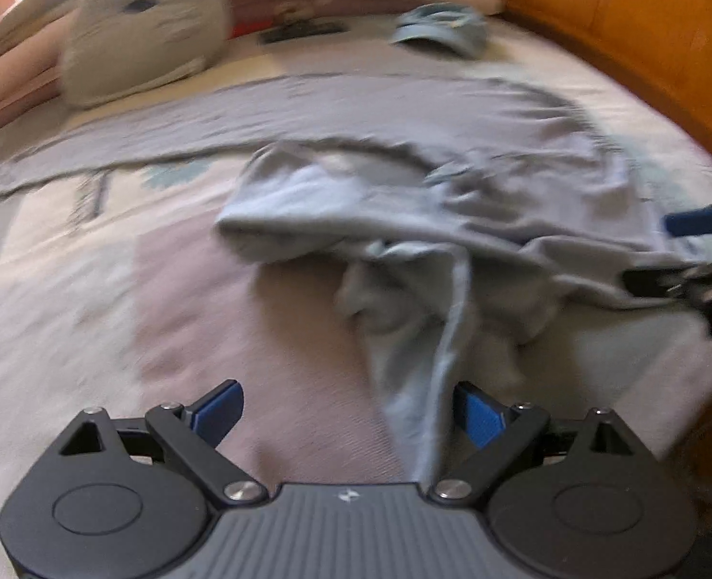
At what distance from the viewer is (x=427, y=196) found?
9.23 inches

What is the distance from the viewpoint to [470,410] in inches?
4.68

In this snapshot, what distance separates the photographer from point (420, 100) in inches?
13.78

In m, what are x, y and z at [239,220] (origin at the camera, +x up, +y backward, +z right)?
(0.036, -0.178, -0.061)

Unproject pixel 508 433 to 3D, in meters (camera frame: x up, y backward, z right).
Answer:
(-0.037, -0.081, 0.040)

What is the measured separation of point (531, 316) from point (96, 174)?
1.323 feet

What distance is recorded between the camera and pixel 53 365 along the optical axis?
0.165m

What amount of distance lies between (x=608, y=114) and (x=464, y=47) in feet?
0.831

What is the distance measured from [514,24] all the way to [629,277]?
3.143ft

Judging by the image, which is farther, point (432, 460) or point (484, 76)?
point (484, 76)

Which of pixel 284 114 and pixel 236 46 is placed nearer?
pixel 284 114

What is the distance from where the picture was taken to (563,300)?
7.80 inches

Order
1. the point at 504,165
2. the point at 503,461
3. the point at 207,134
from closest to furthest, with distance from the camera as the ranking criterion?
the point at 503,461 < the point at 504,165 < the point at 207,134

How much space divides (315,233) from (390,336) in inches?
2.47

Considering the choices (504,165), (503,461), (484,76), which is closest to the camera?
(503,461)

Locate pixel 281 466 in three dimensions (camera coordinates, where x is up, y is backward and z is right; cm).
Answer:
(-8.0, -14.5, -3.3)

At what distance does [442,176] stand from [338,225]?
0.098m

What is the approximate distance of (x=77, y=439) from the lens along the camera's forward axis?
69mm

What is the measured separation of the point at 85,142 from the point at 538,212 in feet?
1.649

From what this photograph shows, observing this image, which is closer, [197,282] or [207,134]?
[197,282]

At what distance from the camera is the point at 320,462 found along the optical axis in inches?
5.77

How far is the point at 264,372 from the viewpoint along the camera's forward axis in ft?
0.559

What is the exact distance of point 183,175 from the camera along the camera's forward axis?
10.84 inches
